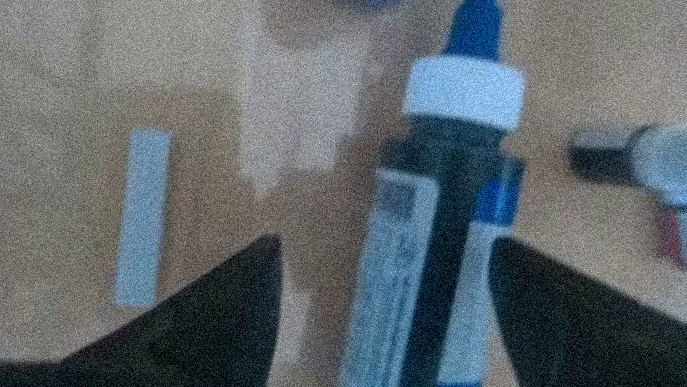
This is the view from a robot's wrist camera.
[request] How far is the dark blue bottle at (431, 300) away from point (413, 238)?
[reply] 1.4cm
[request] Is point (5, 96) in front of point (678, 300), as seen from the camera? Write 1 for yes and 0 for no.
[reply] 1
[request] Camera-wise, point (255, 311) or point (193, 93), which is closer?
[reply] Point (255, 311)
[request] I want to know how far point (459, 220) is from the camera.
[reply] 11.0cm
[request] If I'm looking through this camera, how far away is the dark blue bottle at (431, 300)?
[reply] 11.1cm
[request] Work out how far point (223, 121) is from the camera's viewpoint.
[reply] 13.1cm
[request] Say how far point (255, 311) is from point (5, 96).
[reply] 7.9cm
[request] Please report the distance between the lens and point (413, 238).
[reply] 11.1cm
